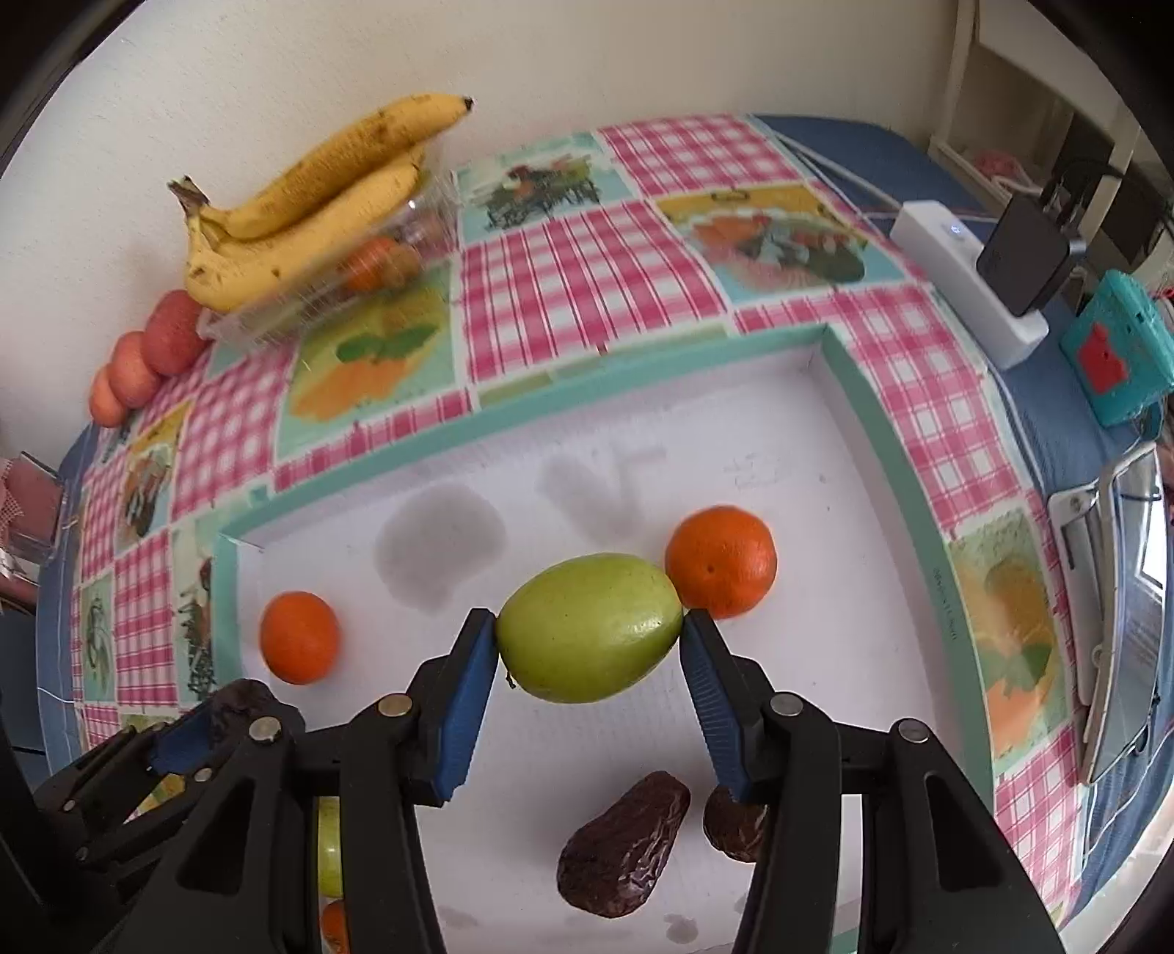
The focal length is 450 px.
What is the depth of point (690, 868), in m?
0.119
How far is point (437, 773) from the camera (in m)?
0.062
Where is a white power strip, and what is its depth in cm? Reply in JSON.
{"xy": [927, 230], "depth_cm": 16.8}
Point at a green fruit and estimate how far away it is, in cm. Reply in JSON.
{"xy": [585, 630], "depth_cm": 10.3}
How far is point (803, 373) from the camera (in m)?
0.169
